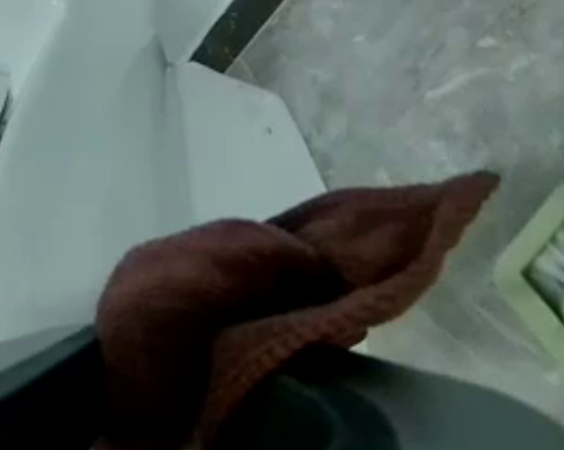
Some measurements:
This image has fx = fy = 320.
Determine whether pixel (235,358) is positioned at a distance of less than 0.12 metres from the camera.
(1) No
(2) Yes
2
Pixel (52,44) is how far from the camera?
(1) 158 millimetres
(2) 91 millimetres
1
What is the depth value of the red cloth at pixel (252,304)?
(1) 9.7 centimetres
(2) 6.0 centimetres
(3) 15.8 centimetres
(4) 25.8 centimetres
1
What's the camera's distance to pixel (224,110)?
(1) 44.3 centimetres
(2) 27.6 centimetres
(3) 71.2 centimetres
1
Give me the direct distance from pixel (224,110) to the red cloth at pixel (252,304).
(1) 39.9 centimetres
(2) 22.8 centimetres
1
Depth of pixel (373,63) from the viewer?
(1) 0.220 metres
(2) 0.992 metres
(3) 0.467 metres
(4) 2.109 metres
3
